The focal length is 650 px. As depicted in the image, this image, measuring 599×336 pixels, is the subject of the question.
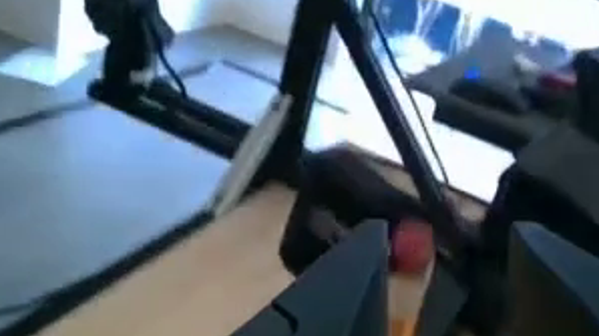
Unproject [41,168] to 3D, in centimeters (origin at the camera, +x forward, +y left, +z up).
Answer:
(221.7, 80.7, 0.3)

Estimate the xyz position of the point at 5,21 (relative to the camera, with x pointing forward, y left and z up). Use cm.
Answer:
(308.1, 128.9, 65.6)

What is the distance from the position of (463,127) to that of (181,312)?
1.943 ft

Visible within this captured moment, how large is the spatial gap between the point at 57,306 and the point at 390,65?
1.284 ft

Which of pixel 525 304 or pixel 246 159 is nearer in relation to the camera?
pixel 525 304

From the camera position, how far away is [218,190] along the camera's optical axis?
2.273ft

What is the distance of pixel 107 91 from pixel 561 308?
82.4cm

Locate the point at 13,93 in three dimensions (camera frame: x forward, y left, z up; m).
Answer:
(2.623, 1.062, 0.284)

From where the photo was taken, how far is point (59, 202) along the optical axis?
2072 millimetres

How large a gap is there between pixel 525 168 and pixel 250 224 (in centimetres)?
46.3

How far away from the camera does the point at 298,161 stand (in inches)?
29.40

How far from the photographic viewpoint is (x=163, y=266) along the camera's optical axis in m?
0.59

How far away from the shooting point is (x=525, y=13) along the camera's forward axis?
334.2 centimetres

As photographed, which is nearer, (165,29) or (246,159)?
(246,159)

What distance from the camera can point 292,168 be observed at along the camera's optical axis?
74.9 cm

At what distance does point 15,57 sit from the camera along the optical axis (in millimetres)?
2901

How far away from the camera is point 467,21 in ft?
11.44

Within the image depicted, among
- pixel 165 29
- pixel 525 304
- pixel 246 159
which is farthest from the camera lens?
pixel 165 29

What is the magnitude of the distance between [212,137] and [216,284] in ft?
0.85

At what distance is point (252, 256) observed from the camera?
0.63 metres

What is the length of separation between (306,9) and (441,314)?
487mm

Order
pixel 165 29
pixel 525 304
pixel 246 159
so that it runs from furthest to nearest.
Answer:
pixel 165 29 → pixel 246 159 → pixel 525 304
